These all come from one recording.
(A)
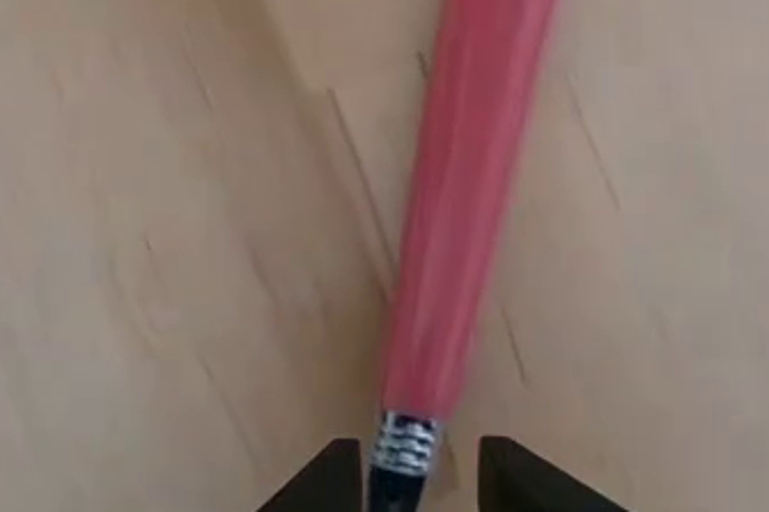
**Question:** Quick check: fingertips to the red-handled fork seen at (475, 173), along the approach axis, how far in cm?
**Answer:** About 2.3 centimetres.

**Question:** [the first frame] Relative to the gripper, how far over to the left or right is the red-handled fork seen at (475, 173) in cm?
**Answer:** Right 0.8 centimetres.

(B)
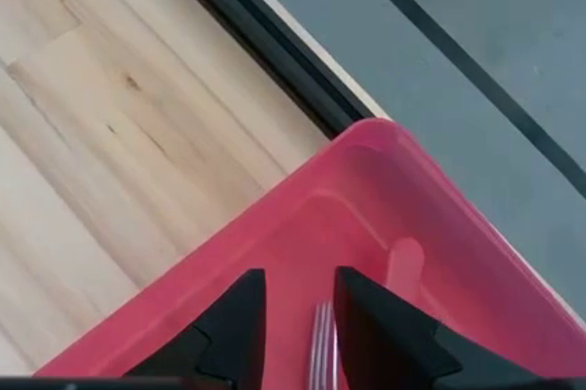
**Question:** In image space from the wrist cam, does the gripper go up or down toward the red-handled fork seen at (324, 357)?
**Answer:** Down.

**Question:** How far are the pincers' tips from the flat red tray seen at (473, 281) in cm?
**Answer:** About 14.1 centimetres.

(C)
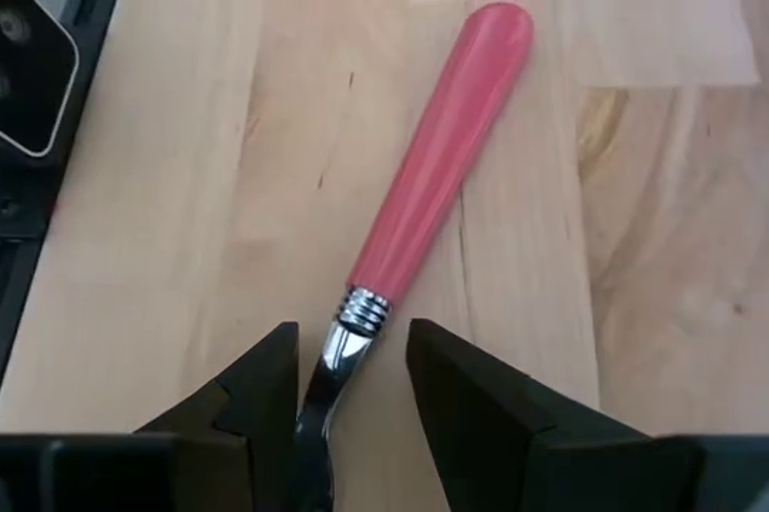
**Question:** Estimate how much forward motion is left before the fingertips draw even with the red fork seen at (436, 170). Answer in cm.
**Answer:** About 0.8 centimetres.

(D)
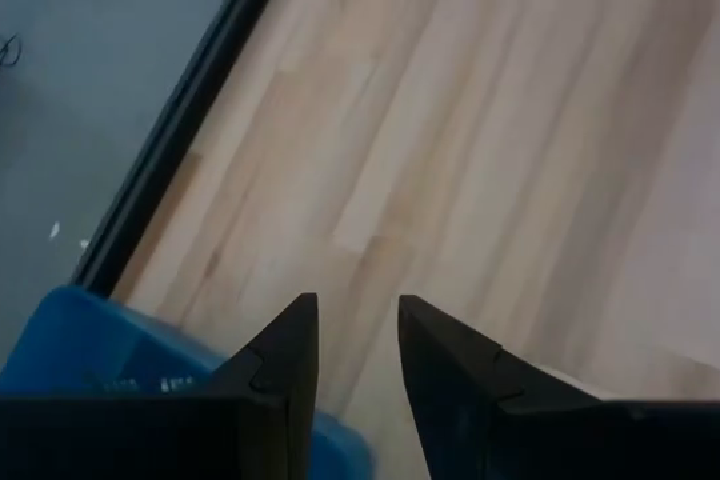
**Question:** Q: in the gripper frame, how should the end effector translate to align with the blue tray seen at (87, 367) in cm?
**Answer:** Left 15.1 centimetres and down 9.7 centimetres.

